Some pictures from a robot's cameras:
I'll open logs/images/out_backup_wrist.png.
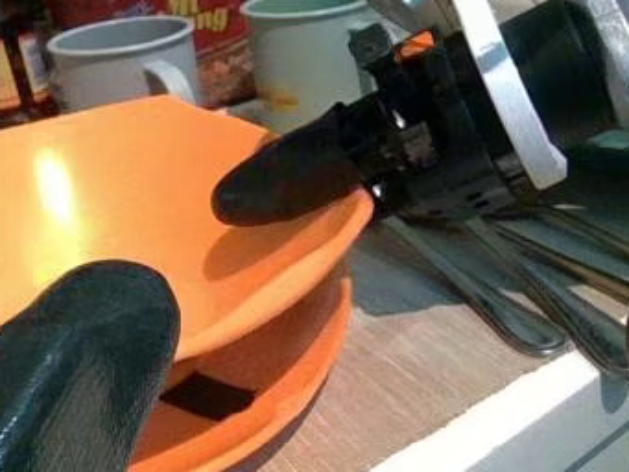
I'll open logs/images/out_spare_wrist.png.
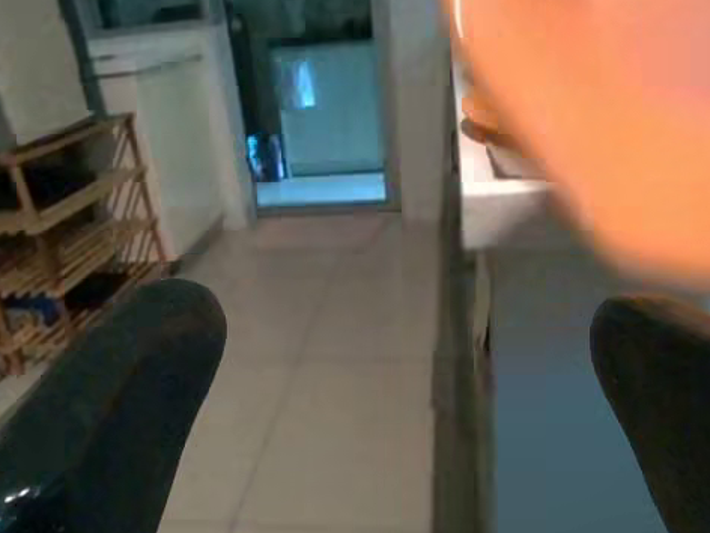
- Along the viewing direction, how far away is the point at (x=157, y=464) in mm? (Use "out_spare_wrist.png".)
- around 78 millimeters
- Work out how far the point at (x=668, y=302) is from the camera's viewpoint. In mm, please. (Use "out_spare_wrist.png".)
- around 91 millimeters
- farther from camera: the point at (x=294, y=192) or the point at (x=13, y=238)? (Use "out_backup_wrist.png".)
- the point at (x=13, y=238)
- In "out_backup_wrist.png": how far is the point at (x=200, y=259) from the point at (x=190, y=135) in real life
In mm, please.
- around 56 millimeters
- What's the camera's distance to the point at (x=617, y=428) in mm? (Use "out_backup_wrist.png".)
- around 268 millimeters
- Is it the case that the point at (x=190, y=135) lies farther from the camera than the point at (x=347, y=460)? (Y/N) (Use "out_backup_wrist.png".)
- Y
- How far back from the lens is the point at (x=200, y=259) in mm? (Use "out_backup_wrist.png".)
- around 294 millimeters
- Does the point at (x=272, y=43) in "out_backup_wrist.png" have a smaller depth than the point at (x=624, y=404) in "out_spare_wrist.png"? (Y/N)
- N
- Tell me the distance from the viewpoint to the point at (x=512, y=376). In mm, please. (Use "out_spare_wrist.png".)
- around 437 millimeters
